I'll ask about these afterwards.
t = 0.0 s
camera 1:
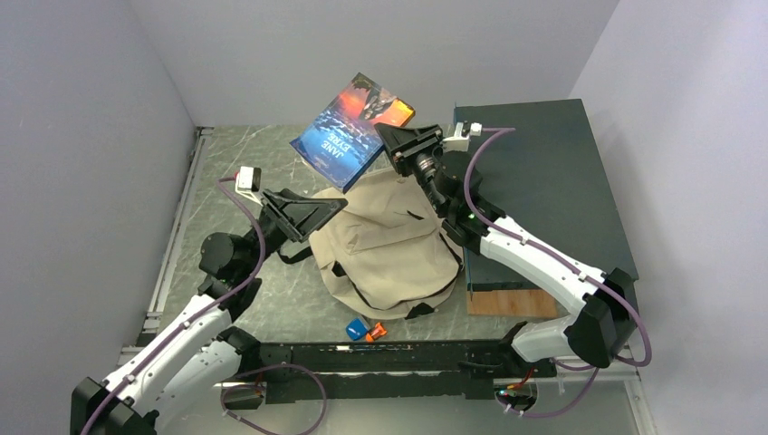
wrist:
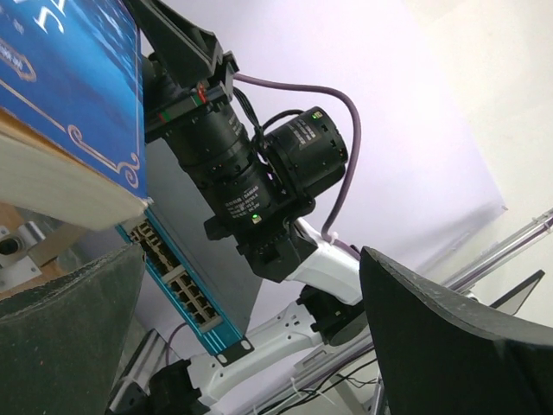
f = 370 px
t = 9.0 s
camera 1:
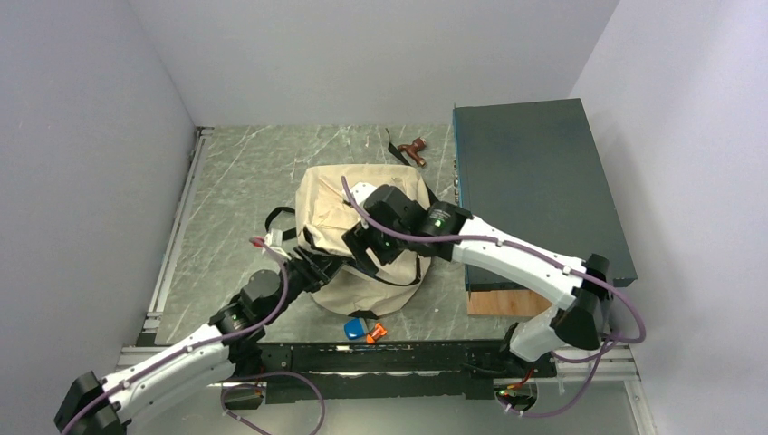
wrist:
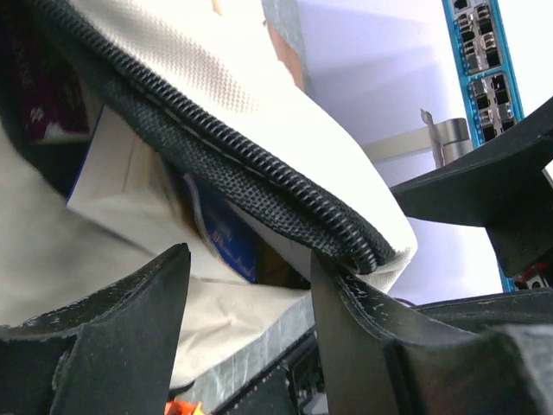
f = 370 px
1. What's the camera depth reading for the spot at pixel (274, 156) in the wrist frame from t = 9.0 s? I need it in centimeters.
10.4 cm
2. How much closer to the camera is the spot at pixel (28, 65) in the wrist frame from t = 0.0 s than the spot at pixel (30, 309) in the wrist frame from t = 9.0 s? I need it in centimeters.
8.2 cm
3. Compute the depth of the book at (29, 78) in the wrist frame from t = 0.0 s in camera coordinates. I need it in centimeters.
10.6 cm
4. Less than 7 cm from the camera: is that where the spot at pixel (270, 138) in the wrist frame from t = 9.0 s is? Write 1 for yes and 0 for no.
0
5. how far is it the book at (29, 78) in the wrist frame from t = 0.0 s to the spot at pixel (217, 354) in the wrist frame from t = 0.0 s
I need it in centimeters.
34.9 cm
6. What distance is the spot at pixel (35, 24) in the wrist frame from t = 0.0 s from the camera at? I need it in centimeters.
11.6 cm
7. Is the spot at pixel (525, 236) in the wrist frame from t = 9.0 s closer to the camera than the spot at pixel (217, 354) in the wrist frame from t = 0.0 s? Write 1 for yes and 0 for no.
1
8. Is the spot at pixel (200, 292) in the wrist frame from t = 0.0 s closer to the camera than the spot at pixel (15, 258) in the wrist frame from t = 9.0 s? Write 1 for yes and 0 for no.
0
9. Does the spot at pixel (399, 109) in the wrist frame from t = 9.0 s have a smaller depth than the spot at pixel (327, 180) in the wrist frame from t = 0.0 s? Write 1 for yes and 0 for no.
0
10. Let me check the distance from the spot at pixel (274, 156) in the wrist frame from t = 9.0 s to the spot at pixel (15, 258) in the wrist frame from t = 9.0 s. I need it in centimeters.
16.3 cm
